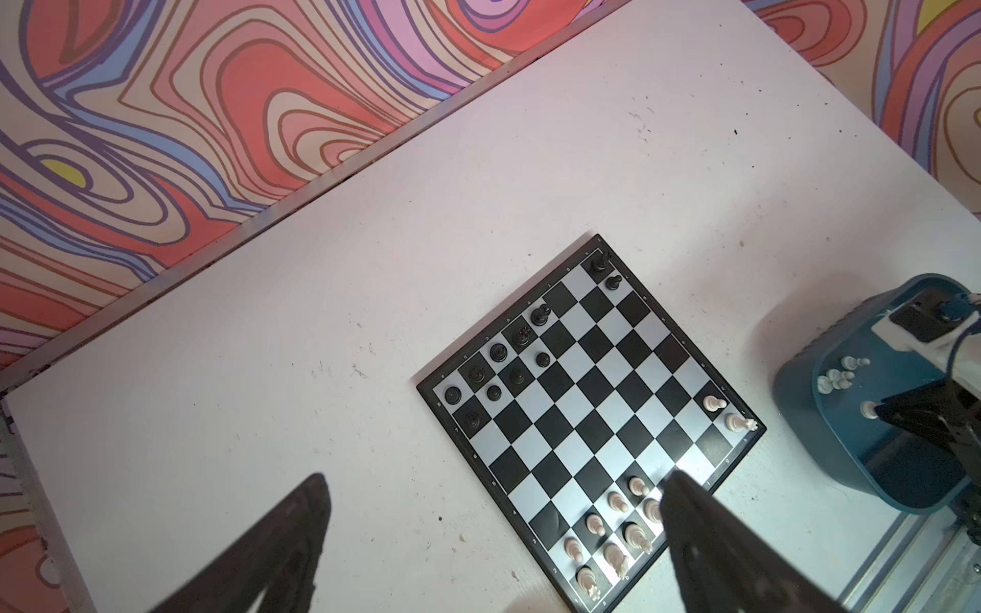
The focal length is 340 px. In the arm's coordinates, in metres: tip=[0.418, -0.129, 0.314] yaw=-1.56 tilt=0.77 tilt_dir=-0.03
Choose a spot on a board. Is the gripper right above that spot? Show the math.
Board: pixel (583, 420)
Spot straight below the gripper: (477, 437)
Gap right in the image ≈ 0.117 m
Gap up in the image ≈ 0.016 m
Image right, in the arm's axes = (cos(yaw), sin(yaw)) = (cos(-1.56), sin(-1.56)) = (0.011, -1.000)
Image up, in the arm's axes = (-sin(yaw), cos(yaw)) = (1.000, 0.011)
Move = gap right × image right + gap up × image up = 0.117 × (0.011, -1.000) + 0.016 × (1.000, 0.011) = (0.017, -0.117) m
Goal = tip + move = (0.418, -0.129) + (0.017, -0.117) = (0.435, -0.246) m
Length of the move = √(0.017² + (-0.117)²) = 0.118 m
Lined up (within 0.02 m)? 0.118 ≥ 0.02, so no
